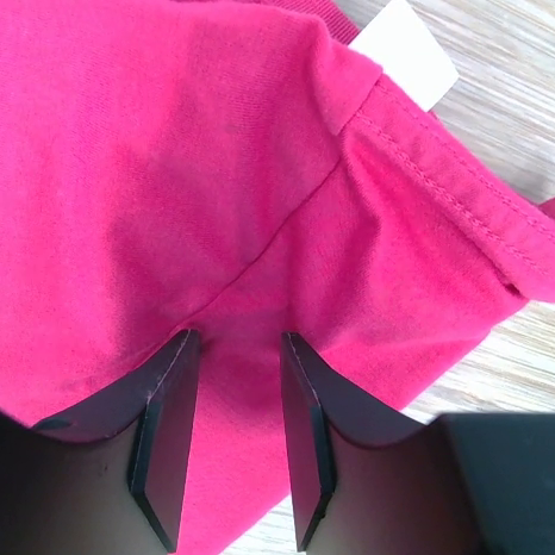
Query: In the camera image, with column numbers increasing rightward, does the small white tag at (394,39) have a smaller or larger column number than the gripper?
Result: larger
Query: With x increasing rightward, is the step dx from the image centre to the red cloth at (101,175) positive?
Result: no
Query: In a 180-degree rotated copy of this photo, is the gripper to the left of the small white tag at (394,39)?
Result: no
